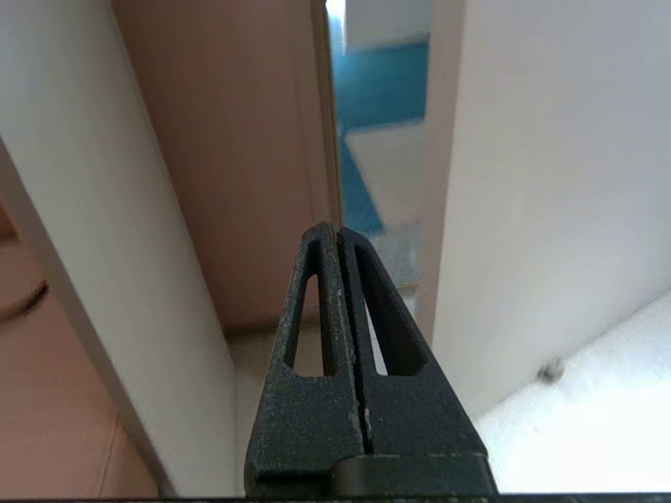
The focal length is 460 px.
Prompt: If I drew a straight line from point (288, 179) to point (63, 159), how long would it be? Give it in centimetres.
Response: 49.7 cm

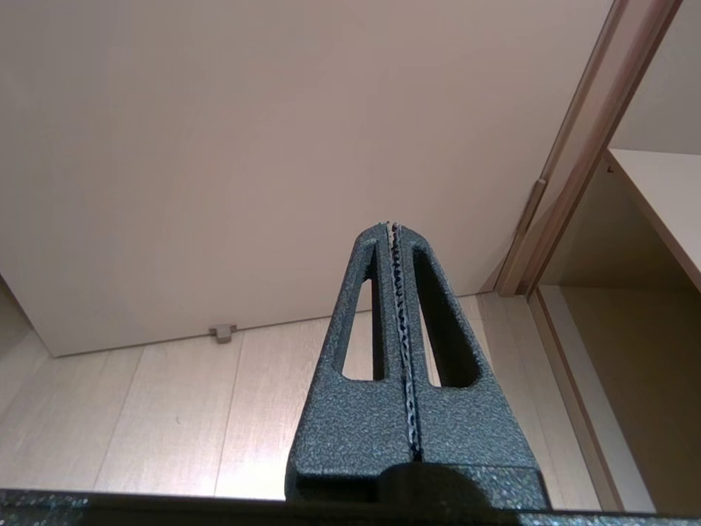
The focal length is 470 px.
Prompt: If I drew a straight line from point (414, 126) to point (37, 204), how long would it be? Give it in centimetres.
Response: 53.6 cm

